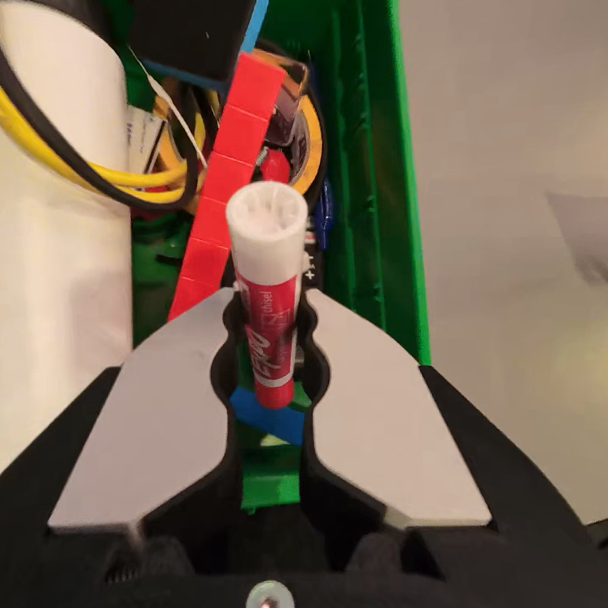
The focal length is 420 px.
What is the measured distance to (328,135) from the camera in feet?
0.88

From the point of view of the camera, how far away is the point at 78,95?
0.17m

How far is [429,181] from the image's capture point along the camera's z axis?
0.37 m

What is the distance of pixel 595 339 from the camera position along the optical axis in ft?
1.30

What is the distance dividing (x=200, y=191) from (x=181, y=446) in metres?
0.16

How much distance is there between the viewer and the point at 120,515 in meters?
0.06

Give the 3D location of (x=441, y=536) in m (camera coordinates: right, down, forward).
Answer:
(0.020, 0.035, 0.063)

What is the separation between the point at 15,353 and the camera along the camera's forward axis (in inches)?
6.01

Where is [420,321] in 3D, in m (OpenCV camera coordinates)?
(0.050, 0.008, 0.187)

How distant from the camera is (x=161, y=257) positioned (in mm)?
246

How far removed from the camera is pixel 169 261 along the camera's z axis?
24.8 centimetres

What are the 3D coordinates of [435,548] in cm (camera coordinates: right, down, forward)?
(1.9, 3.5, 6.1)

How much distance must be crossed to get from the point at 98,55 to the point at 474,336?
12.53 inches

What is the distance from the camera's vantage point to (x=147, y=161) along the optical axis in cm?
20.9
